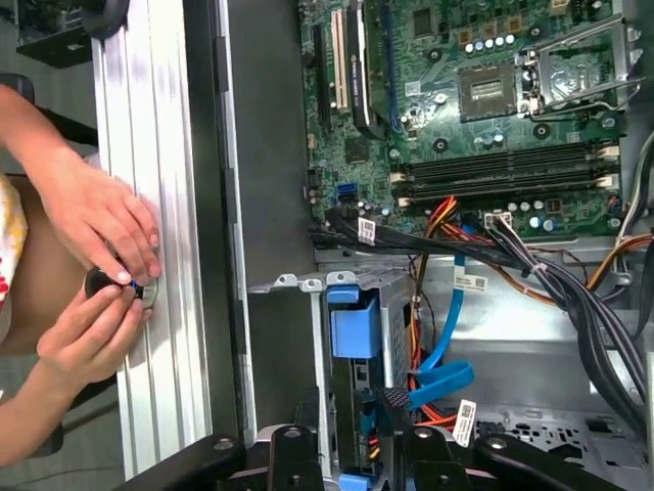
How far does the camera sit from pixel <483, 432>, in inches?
~12.2 in
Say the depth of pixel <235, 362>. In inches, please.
~9.2 in
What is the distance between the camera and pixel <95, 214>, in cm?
~43.8 cm
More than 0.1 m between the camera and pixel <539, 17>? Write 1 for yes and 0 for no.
1
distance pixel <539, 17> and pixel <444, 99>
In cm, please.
~8.7 cm
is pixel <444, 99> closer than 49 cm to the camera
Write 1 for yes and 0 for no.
1
